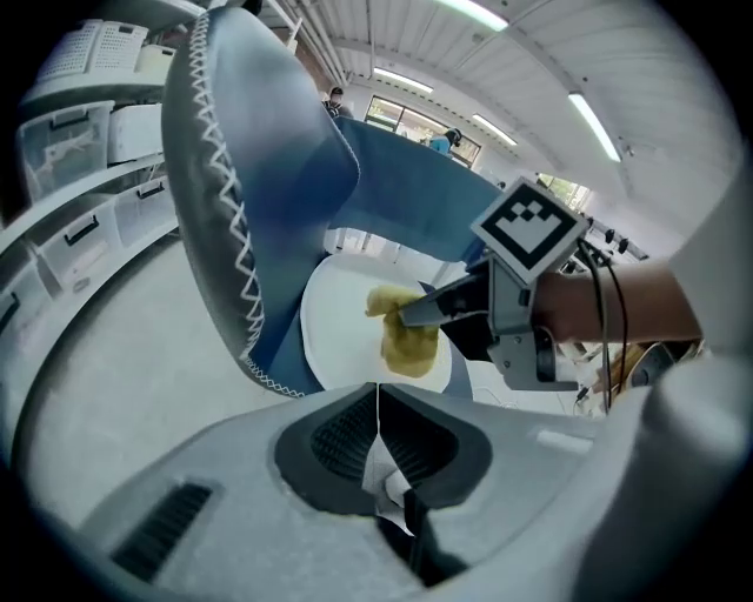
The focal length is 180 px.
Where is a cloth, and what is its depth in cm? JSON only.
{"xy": [406, 335], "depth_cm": 20.6}
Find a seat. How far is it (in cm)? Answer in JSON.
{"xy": [342, 342], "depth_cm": 29.1}
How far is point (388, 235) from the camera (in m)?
0.607
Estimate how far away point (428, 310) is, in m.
0.171
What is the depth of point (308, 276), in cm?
35.7
